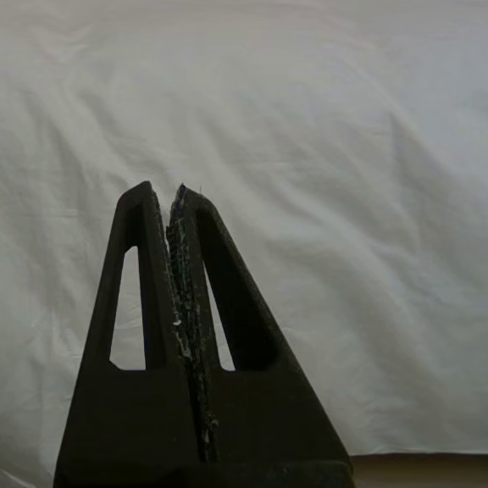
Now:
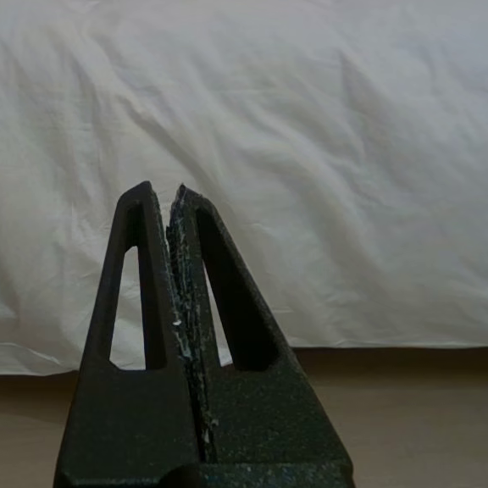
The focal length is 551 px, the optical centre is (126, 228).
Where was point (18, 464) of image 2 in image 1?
out of view
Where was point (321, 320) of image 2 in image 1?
[358, 429]
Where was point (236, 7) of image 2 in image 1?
[259, 54]
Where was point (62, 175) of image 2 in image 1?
[39, 273]
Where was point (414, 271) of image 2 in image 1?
[477, 378]
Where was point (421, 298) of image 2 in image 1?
[482, 407]
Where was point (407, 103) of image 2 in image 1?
[475, 179]
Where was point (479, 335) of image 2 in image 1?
out of view
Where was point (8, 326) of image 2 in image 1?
out of view
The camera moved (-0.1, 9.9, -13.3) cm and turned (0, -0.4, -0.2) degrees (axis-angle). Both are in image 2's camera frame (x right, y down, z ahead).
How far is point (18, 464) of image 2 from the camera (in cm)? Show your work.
Same point in image 1: out of view, so can't triangulate
Depth by eye ≈ 83.0 cm
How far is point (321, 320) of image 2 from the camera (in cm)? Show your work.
Same point in image 1: (358, 429)
Lens distortion: small
Without the rotation = (358, 429) rotated by (0, 0.4, 0.2) degrees = (362, 430)
Parallax in y = 430 - 320 = 110 px
Pixels from centre = 430 - 228 = 202 px
Depth = (focal length · move down - pixels from centre · move ahead) / parallax = (551 · 9.9 - 202 · (-13.3)) / 110 = (5454.9 - (-2686.6)) / 110 = 8141.5 / 110 = 74.0 cm
